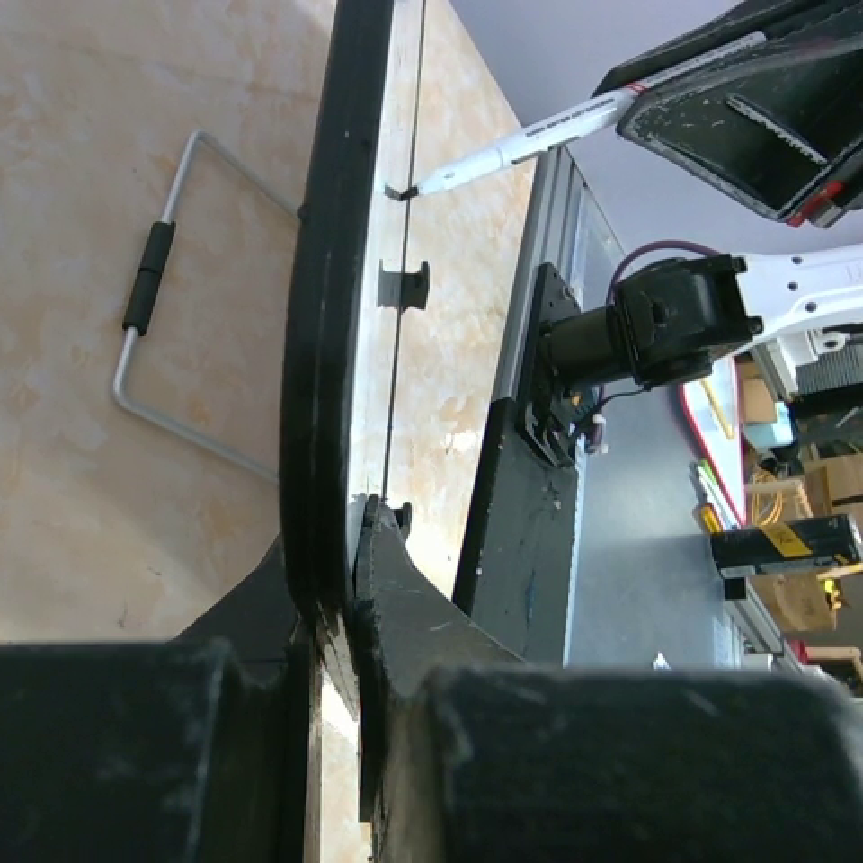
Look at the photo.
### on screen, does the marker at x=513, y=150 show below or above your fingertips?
above

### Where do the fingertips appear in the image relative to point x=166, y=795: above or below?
above

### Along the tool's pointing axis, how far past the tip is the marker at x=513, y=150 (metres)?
0.139 m

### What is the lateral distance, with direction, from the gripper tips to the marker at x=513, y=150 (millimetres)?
right by 57 mm

